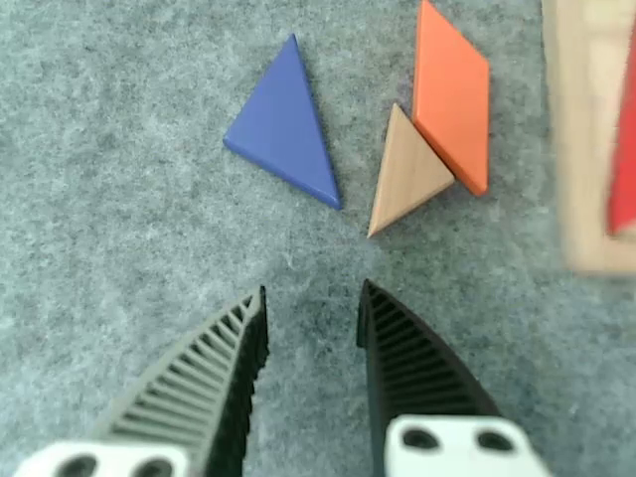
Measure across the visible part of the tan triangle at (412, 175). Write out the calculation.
Physical span ~ 2.4 cm
Endpoints: (380, 169), (452, 183)
Span in the image = sqrt((452 - 380)**2 + (183 - 169)**2) = 73 px
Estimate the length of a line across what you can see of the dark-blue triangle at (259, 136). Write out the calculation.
Physical span ~ 3.3 cm
Endpoints: (225, 146), (319, 120)
Span in the image = sqrt((319 - 225)**2 + (146 - 120)**2) = 98 px
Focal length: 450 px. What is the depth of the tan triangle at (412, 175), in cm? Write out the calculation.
Depth = focal length * physical span / span in the image = 450 * 2.4 / 73 = 14.8 cm
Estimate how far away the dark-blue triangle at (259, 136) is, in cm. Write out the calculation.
Depth = focal length * physical span / span in the image = 450 * 3.3 / 98 = 15.2 cm
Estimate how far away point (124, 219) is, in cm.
15.4
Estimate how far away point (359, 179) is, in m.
0.158
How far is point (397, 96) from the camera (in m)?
0.163
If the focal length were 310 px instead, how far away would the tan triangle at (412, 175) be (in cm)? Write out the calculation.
Depth = focal length * physical span / span in the image = 310 * 2.4 / 73 = 10.2 cm
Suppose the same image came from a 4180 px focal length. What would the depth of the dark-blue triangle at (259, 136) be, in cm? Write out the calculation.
Depth = focal length * physical span / span in the image = 4180 * 3.3 / 98 = 140.8 cm
